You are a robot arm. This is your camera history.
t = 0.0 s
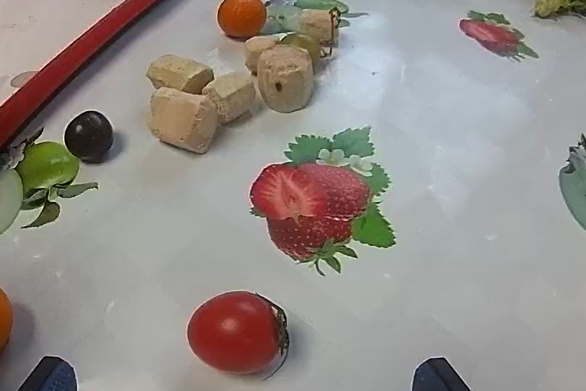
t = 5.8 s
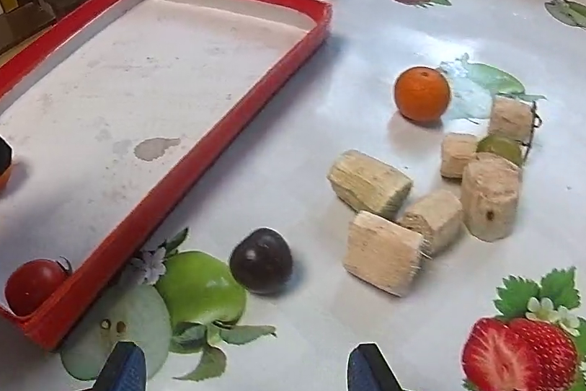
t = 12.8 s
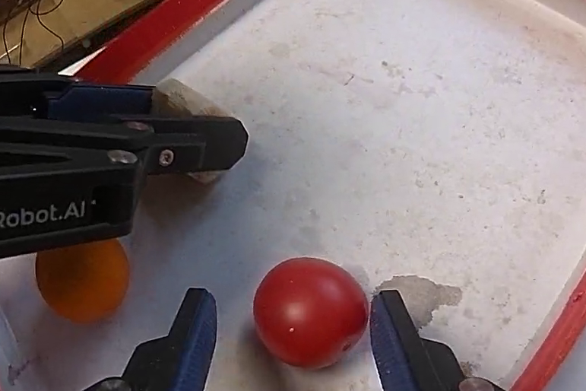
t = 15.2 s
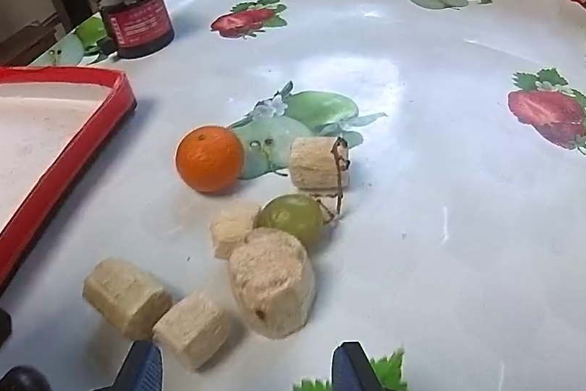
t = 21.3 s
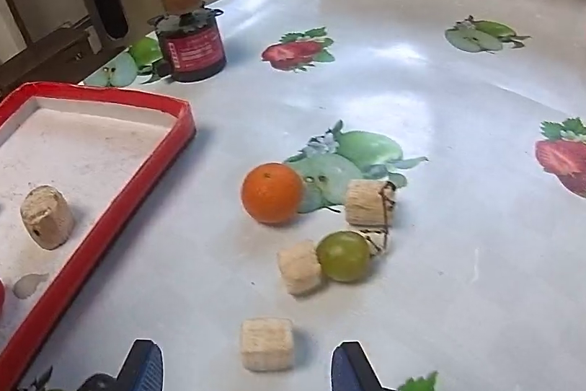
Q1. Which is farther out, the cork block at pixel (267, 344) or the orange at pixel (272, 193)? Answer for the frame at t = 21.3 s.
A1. the orange

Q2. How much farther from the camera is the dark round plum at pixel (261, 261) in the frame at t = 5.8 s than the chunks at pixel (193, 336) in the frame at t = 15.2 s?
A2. 0.026 meters

